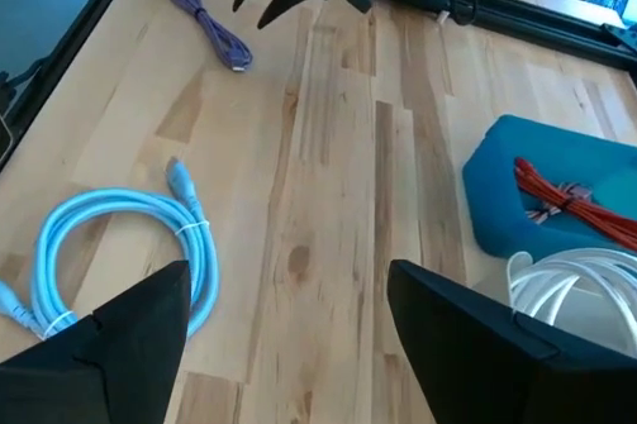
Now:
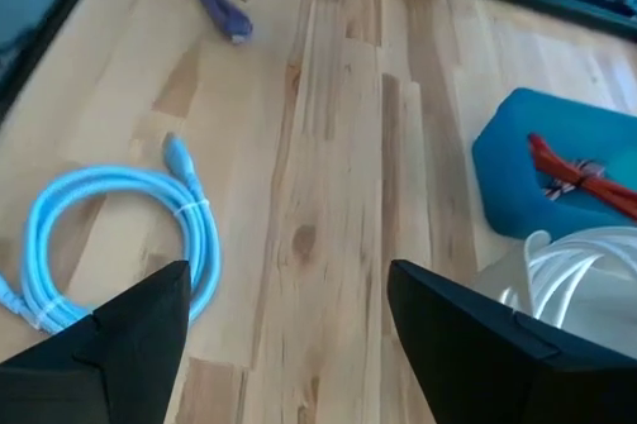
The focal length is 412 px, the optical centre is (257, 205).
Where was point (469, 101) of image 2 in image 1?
[459, 128]
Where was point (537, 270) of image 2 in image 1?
[521, 289]
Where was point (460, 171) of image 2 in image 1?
[451, 194]
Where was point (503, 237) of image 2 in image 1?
[491, 257]
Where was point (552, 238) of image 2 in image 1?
[534, 259]
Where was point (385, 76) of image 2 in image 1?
[379, 104]
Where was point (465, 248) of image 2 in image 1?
[455, 269]
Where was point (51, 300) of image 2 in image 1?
[58, 314]
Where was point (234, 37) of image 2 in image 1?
[235, 66]
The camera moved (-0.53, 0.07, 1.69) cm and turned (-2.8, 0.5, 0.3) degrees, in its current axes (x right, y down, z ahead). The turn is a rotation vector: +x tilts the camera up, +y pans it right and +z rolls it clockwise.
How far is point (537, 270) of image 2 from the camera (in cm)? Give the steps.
Match in image 1: (521, 289)
Lens distortion: small
Corrected for the turn = (521, 289) rotated by (2.8, -0.5, -0.3) degrees = (514, 266)
Disparity in x = 514 − 537 = -23 px
Pixels from centre = 514 − 257 = 257 px
Depth = (focal length × move right − pixels from centre × move ahead) ÷ disparity = (412 × (-0.53) − 257 × 1.69) ÷ (-23) = (-218.36 − 434.33) ÷ (-23) = -652.69 ÷ (-23) = 28.4 cm
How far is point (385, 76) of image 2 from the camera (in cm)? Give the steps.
Match in image 1: (379, 104)
Lens distortion: small
Corrected for the turn = (379, 104) rotated by (2.8, -0.5, -0.3) degrees = (376, 82)
Disparity in x = 376 − 385 = -9 px, too small to triangulate
Depth by eye ≈ 43.7 cm
